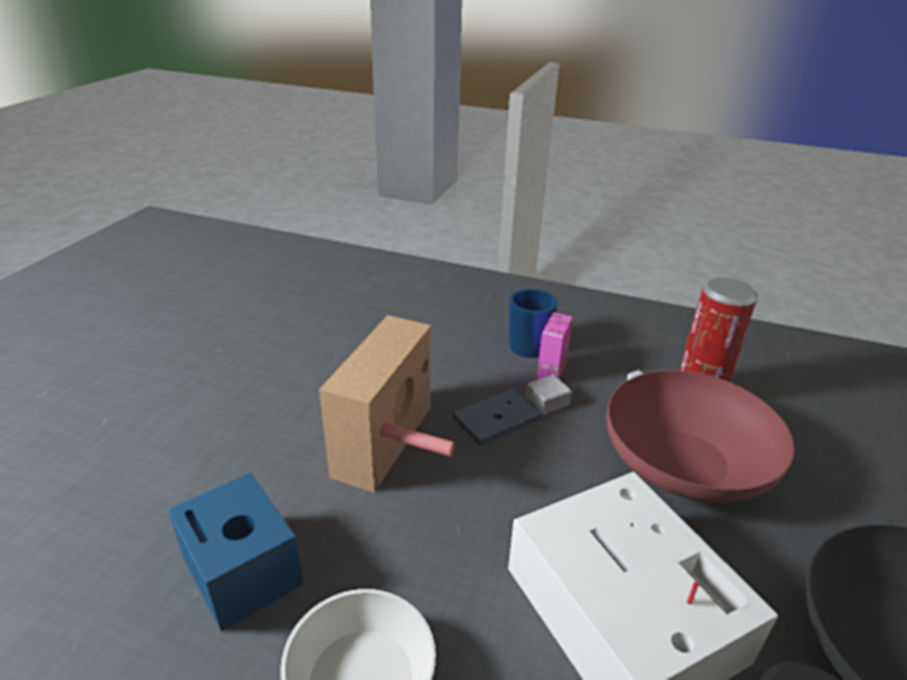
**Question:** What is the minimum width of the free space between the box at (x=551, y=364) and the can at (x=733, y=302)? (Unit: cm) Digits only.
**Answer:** 12.5

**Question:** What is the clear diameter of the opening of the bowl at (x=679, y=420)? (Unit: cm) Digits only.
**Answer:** 16.4

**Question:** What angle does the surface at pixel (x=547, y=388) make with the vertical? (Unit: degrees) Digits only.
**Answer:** 89

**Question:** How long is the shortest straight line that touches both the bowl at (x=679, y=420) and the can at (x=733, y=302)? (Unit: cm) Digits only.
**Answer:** 1.0

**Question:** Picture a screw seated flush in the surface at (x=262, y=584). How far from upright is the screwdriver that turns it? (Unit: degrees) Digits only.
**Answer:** 90

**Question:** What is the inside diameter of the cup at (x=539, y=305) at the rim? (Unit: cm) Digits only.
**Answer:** 4.8

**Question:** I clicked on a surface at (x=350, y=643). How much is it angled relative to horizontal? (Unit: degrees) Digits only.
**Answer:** 0

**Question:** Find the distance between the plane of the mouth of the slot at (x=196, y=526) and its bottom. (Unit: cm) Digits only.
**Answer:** 0.6

